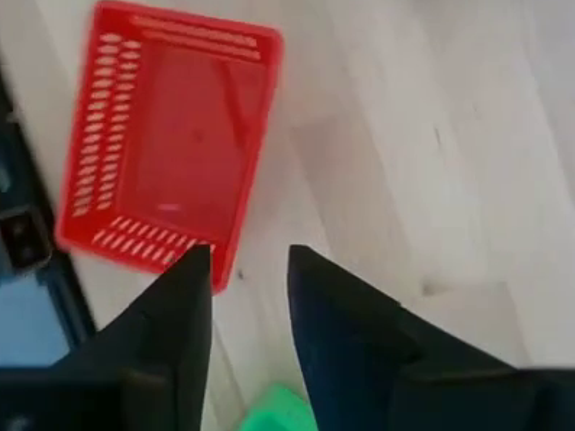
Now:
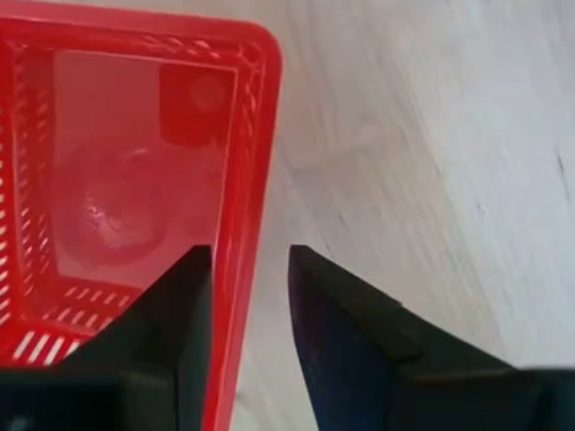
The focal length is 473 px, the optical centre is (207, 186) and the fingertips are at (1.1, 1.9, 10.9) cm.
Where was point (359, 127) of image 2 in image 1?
[329, 103]
